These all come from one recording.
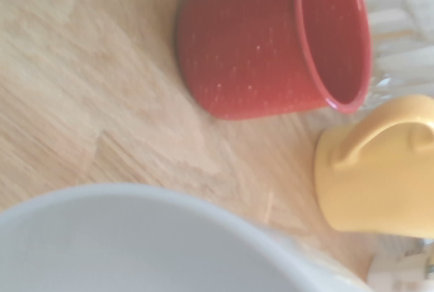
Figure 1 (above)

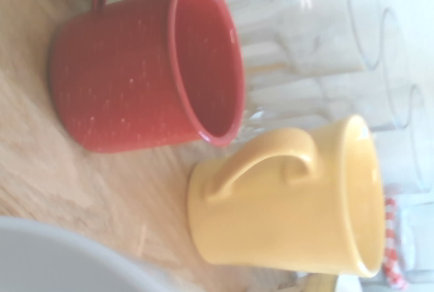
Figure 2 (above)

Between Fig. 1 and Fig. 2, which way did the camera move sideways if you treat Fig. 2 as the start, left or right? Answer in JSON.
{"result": "left"}
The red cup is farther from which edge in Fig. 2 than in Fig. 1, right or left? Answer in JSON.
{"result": "right"}
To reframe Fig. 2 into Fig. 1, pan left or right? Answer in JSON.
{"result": "left"}
